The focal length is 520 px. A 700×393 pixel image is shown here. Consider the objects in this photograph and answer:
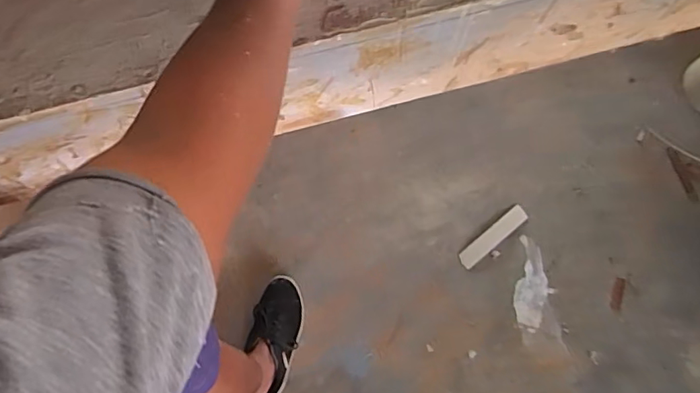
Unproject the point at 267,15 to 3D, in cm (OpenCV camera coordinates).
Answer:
(-5.4, -11.8, 33.8)

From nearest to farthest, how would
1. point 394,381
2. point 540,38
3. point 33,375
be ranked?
point 33,375
point 540,38
point 394,381

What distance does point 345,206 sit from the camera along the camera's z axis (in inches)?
50.54

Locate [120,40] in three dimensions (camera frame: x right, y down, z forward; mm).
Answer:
(-215, -147, 487)

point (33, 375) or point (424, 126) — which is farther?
point (424, 126)

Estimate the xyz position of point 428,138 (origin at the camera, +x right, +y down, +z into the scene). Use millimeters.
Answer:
(197, -146, 1301)

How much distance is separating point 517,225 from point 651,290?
345 millimetres

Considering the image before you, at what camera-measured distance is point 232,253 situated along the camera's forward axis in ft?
4.077

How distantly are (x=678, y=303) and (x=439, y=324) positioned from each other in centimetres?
56.7

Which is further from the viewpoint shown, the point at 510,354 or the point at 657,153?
the point at 657,153

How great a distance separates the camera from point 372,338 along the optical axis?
1.196 meters

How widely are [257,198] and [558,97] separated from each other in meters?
0.823

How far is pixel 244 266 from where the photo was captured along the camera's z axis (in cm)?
123.4

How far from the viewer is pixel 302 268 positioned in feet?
4.048

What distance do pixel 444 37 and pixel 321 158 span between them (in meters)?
0.795

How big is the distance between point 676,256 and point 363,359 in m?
0.783

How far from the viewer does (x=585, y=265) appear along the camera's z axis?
4.090ft

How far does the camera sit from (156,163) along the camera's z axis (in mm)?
240

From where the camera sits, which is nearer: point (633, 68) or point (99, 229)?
point (99, 229)

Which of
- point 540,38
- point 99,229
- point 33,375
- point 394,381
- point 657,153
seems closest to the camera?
point 33,375

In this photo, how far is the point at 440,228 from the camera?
1.272 meters

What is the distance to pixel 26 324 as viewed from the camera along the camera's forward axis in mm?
174

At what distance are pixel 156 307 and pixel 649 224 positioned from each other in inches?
53.06
